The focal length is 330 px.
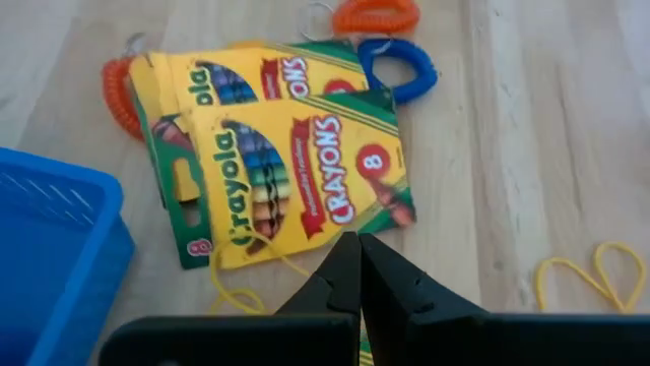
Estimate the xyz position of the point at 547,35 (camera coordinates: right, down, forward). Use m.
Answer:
(0.165, -0.113, 0.244)

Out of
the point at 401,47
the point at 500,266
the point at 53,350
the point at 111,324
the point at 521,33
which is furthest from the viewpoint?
the point at 521,33

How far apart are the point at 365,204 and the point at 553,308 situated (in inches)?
4.64

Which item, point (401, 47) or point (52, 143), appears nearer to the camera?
point (52, 143)

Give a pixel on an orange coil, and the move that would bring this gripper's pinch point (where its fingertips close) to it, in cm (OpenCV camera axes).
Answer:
(120, 92), offset (-11.2, -6.5, 5.1)

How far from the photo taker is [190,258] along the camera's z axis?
148 millimetres

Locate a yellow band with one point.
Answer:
(239, 295)

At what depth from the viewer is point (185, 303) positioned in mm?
144

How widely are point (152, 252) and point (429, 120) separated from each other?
0.17 metres

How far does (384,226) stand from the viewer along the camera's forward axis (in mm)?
161

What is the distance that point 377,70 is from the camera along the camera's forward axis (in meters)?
0.20

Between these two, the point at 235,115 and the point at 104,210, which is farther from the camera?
the point at 235,115

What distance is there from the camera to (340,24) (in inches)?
7.89

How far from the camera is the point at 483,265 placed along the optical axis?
6.88 inches

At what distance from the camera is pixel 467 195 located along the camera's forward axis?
0.19 meters

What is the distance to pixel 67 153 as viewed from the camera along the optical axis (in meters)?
0.16

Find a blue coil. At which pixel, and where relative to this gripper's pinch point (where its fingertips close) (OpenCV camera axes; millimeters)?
(400, 69), offset (36, -93, 97)

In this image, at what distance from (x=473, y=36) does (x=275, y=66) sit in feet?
0.50

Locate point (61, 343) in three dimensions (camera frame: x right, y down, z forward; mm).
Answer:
(-78, 46, 95)
